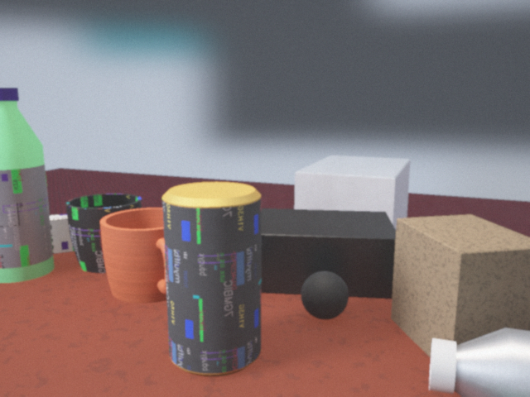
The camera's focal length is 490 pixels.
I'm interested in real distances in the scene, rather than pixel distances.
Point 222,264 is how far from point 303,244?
15.5 cm
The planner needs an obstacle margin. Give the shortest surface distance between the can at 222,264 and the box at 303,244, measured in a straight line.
8.1 cm
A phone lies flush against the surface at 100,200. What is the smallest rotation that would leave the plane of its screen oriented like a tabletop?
89 deg
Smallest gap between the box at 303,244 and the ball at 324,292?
2.4 cm
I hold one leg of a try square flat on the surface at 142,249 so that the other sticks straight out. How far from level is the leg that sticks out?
1 deg
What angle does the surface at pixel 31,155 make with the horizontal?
90 deg
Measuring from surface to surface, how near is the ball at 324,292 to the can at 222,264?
5.2 cm
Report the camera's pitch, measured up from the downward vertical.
78 deg
